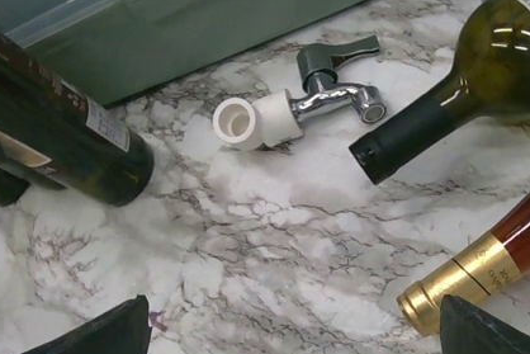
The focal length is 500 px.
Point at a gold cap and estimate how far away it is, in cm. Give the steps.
Pixel: (483, 267)
Edges: (407, 318), (507, 252)
Span in the image = √((507 − 407)² + (318 − 252)²) = 120 px
Real span ≈ 6.2 cm
Depth = focal length × real span / span in the image = 500 × 6.2 / 120 = 25.8 cm
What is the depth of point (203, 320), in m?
0.376
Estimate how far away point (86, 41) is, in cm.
42.0
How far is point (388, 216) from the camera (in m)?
0.340
